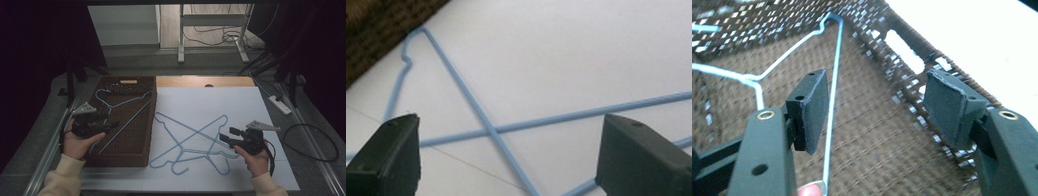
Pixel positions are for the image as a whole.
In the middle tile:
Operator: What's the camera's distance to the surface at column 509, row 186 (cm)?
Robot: Approx. 21.0 centimeters
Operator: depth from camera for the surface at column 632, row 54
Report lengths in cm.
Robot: Approx. 27.4 centimeters
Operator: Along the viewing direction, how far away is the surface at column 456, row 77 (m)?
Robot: Approx. 0.306 meters
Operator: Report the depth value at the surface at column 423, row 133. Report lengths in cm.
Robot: Approx. 26.3 centimeters
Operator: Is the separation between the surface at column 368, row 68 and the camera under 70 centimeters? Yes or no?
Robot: Yes
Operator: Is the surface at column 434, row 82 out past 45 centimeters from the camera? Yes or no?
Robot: No
